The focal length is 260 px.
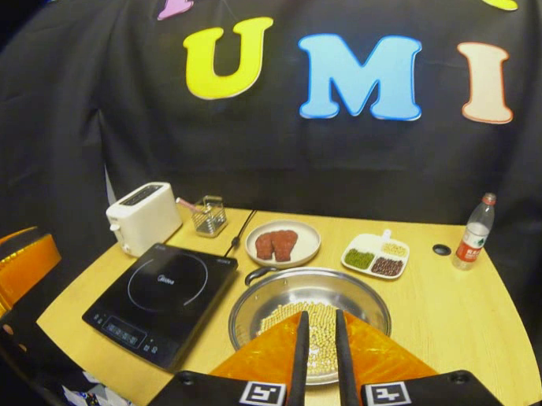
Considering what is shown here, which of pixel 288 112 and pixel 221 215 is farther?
pixel 221 215

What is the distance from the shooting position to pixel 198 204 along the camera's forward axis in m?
0.827

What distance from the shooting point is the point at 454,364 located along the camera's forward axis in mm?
262

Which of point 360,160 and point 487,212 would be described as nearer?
point 487,212

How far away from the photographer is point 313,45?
58.5cm

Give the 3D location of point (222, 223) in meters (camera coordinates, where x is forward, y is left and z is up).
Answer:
(0.795, 0.156, -0.074)

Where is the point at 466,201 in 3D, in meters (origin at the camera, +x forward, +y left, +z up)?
(0.613, -0.602, 0.008)

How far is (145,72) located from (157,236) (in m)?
0.703

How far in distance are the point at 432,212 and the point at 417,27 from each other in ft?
2.162

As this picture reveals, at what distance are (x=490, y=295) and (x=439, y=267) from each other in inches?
6.36

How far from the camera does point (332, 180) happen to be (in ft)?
2.481

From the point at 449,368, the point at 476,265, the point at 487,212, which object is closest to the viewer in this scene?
the point at 449,368

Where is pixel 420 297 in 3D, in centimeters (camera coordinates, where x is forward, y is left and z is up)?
(43.5, -30.9, -23.2)

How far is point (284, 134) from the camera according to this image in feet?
2.429

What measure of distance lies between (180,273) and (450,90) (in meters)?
0.878

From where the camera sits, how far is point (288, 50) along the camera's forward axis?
2.022 feet

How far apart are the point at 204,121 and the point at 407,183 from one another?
699 millimetres

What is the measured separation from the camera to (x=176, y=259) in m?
0.583

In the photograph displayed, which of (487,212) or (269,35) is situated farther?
(269,35)

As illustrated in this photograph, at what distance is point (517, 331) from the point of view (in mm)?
256

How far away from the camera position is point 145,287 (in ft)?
1.606

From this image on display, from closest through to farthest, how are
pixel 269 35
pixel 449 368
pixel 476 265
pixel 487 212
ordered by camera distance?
pixel 449 368
pixel 487 212
pixel 476 265
pixel 269 35

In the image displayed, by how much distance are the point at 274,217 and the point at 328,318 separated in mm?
479
